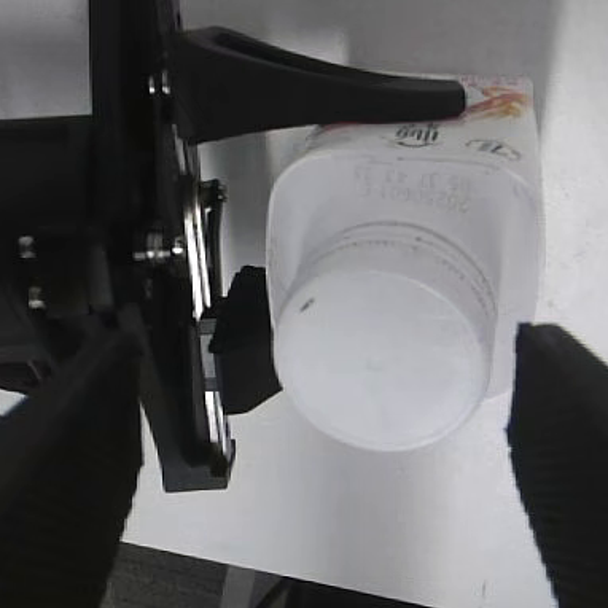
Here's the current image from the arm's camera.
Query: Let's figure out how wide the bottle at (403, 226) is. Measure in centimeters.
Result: 5.5
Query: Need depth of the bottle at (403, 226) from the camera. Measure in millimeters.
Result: 141
